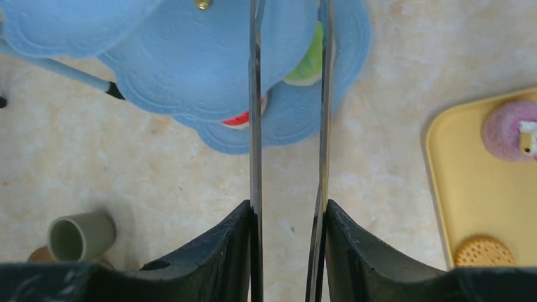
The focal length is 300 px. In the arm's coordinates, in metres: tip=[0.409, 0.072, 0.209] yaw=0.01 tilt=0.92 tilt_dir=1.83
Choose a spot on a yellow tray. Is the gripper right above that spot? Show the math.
Yellow tray: pixel (519, 202)
Going straight down, the gripper lands at: (346, 184)
Gap right in the picture: about 0.161 m
Gap up in the picture: about -0.015 m
Picture right, in the arm's axes = (cos(yaw), sin(yaw)) = (cos(0.01), sin(0.01)) = (1.000, 0.010)
Picture up, in the arm's axes = (-sin(yaw), cos(yaw)) = (-0.010, 1.000)
Move = gap right * picture right + gap up * picture up = 0.161 * (1.000, 0.010) + (-0.015) * (-0.010, 1.000) = (0.161, -0.013) m
Target = tip + move = (0.409, 0.072) + (0.161, -0.013) = (0.570, 0.059) m
Distance to move = sqrt(0.161^2 + (-0.013)^2) = 0.162 m
Lined up (within 0.02 m)? 0.162 >= 0.02, so no
